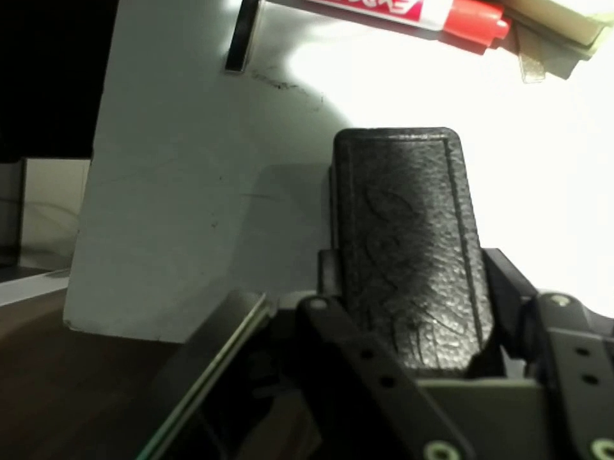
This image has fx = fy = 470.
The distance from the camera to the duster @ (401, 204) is 167 mm.
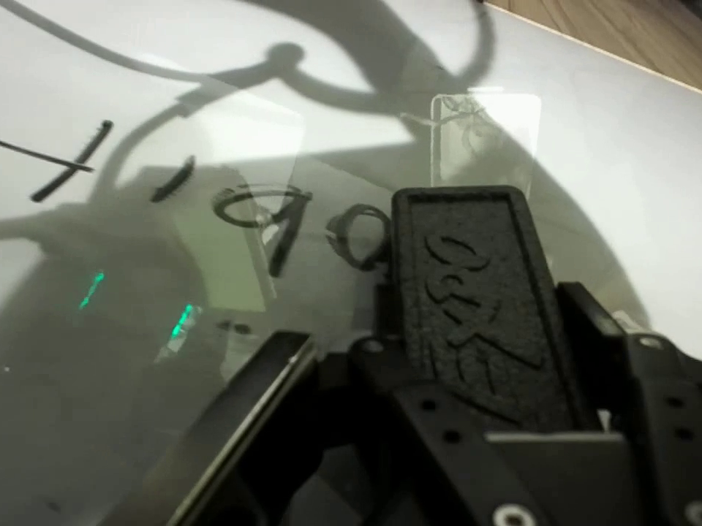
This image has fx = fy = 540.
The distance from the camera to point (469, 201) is 183 mm.
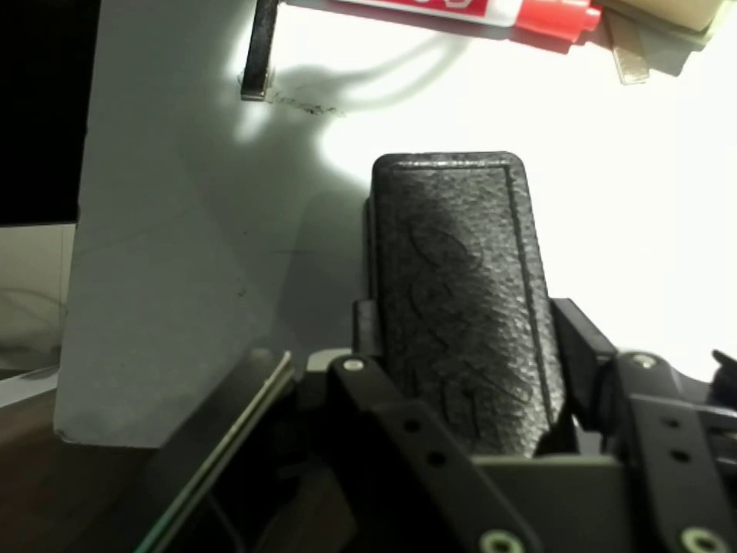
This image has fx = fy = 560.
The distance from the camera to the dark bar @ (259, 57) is 224 mm.
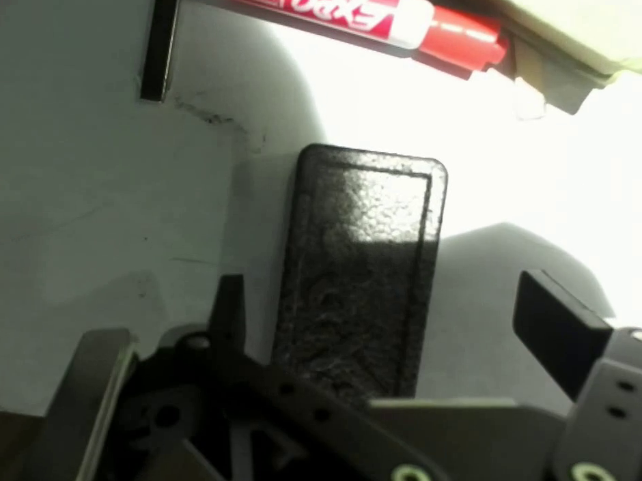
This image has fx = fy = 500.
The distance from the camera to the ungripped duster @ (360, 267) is 191 mm.
